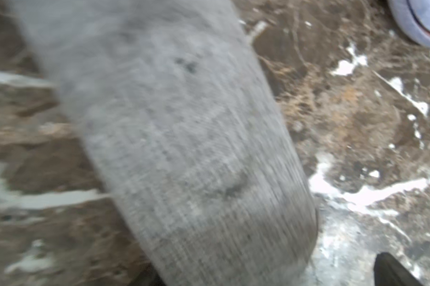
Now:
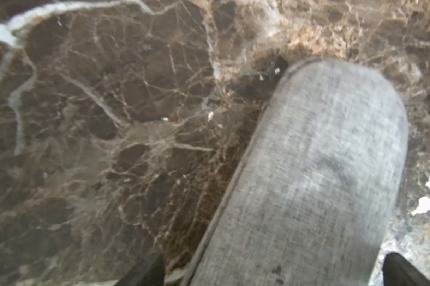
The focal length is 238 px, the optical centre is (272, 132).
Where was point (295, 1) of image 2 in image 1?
out of view
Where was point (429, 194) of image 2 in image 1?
[349, 59]
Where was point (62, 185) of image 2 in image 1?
out of view
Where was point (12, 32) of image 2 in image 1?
out of view
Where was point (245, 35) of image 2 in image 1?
out of view
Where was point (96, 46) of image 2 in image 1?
out of view
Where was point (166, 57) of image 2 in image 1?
out of view
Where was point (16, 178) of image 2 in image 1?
out of view
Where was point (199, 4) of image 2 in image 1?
out of view
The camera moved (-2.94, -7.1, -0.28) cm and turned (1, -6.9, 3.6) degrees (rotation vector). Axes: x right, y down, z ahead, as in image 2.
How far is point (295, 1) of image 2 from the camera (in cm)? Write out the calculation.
In image 1: out of view, so can't triangulate
Depth by eye ≈ 12.8 cm
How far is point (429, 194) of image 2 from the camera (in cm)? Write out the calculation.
In image 1: (349, 59)
Lens distortion: small, but non-square pixels can throw off triangulation
Depth by eye ≈ 13.0 cm
